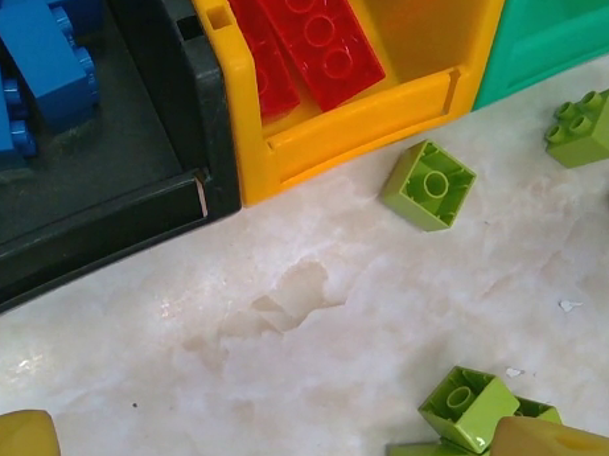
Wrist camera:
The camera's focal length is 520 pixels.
1. If this photo were flipped top-to-bottom, on which side of centre would the black container at (68, 254) be: right or left?
Left.
2. Is the left half of the image free of the part of the black container at (68, 254)?
No.
